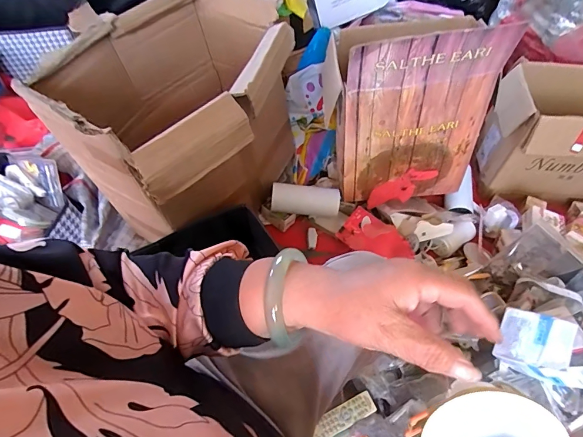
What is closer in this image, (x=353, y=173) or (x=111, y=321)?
(x=111, y=321)

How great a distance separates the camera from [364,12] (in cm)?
119.5

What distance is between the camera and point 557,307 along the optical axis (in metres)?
0.74

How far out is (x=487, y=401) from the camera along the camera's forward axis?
236 mm

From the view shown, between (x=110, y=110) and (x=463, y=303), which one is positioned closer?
(x=463, y=303)

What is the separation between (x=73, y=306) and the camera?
0.23 meters

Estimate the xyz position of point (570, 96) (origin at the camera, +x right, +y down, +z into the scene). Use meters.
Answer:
(0.801, -0.350, 1.041)

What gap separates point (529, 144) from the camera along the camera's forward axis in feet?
2.88

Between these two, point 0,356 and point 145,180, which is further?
point 145,180

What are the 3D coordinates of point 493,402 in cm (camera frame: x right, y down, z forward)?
(13.3, 12.1, 23.5)

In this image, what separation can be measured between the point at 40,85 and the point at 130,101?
0.645ft

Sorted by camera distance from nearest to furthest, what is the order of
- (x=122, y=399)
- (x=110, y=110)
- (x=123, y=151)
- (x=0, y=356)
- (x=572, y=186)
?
(x=0, y=356), (x=122, y=399), (x=123, y=151), (x=110, y=110), (x=572, y=186)

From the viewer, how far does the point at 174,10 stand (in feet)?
2.87

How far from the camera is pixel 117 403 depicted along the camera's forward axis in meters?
0.22

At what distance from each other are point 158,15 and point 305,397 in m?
0.84

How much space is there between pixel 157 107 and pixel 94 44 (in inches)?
8.52

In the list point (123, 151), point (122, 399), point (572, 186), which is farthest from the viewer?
point (572, 186)

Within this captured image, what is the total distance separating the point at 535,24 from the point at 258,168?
1005mm

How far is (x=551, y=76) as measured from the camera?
1.02 m

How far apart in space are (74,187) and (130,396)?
0.90m

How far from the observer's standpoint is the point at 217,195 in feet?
2.77

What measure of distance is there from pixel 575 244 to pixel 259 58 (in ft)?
2.83

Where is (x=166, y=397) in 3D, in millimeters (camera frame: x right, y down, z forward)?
(-83, 119, 248)
